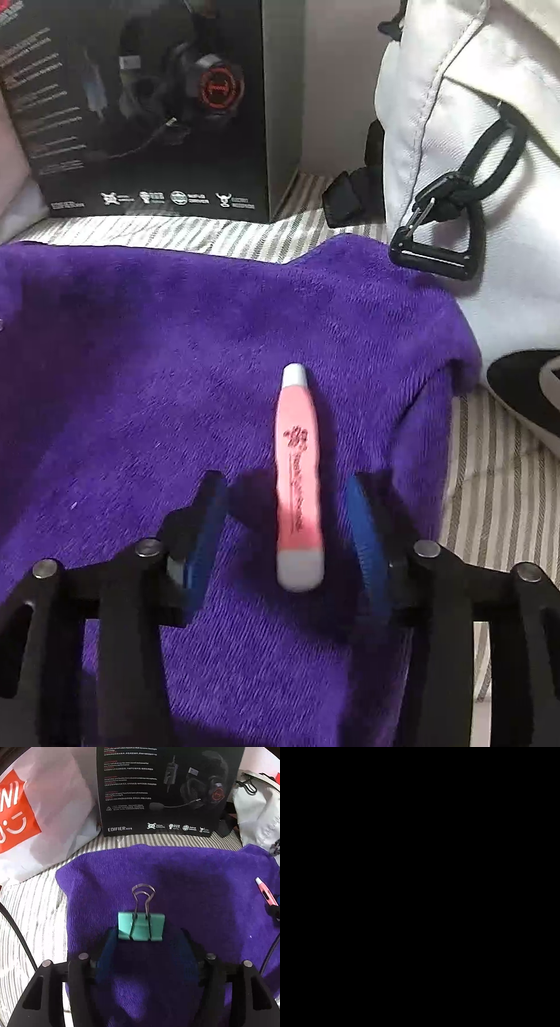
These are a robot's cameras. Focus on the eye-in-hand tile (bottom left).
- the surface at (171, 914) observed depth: 5.3 inches
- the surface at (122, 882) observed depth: 5.7 inches
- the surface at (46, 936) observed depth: 4.7 inches
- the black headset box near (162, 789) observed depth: 5.9 inches
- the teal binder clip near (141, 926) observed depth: 4.5 inches
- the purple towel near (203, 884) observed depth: 6.2 inches
